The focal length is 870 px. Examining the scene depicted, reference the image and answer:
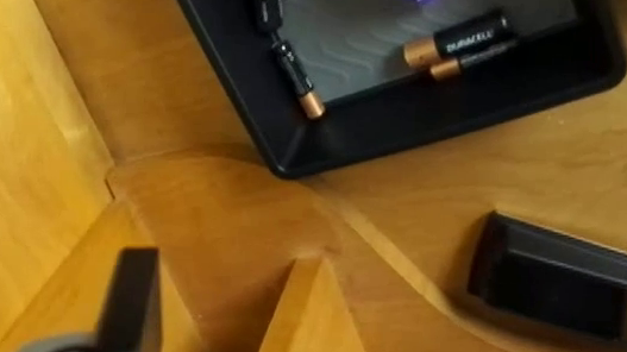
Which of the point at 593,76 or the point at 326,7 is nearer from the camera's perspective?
the point at 593,76

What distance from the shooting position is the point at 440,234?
0.486m

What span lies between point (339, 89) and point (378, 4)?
52 millimetres

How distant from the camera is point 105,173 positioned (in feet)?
1.660

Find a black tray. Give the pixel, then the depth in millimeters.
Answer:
(444, 126), 401 millimeters

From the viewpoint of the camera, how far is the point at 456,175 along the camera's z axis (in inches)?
18.38

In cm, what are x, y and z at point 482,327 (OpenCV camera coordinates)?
(9.3, 8.5, 49.9)

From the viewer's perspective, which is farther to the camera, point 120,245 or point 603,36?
point 120,245

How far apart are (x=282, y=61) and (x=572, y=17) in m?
0.137

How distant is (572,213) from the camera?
0.463 meters

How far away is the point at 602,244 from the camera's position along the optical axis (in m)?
0.467

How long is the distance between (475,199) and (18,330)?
0.244 meters

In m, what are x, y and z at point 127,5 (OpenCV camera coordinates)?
(-0.100, -0.092, 0.460)

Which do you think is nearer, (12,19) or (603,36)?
(603,36)

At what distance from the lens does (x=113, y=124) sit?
503 millimetres

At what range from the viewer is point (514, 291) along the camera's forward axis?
462 mm

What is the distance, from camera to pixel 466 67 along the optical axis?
420 mm

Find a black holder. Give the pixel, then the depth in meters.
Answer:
[552,287], 0.454 meters

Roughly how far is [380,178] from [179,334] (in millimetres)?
148
